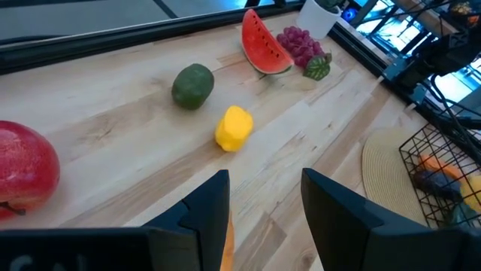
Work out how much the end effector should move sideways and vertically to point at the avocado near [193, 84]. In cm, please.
Jog 7.7cm to the left and 1.1cm up.
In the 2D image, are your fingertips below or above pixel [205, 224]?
In the 2D image, the fingertips are above pixel [205, 224].
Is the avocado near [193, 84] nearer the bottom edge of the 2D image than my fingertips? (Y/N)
N.
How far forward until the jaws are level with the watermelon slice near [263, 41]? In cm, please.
I'd say 38.3cm.
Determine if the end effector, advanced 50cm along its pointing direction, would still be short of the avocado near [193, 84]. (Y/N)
N
